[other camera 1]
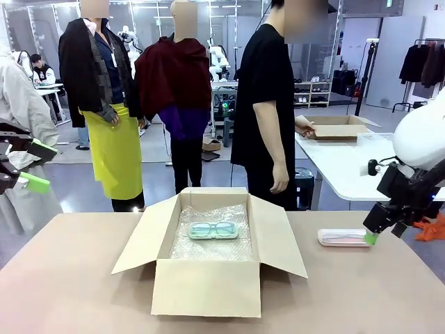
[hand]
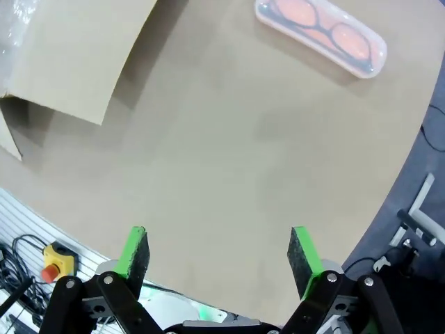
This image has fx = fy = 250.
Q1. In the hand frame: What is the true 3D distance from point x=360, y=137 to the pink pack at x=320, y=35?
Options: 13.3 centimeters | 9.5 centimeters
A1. 13.3 centimeters

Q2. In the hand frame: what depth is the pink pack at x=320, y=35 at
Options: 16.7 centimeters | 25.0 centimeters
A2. 25.0 centimeters

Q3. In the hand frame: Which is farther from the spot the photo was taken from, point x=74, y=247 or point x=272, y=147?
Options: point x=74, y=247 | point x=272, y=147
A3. point x=74, y=247

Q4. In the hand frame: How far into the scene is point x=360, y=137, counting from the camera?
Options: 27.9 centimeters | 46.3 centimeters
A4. 27.9 centimeters

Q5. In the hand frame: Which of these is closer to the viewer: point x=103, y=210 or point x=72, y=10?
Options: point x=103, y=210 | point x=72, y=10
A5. point x=72, y=10

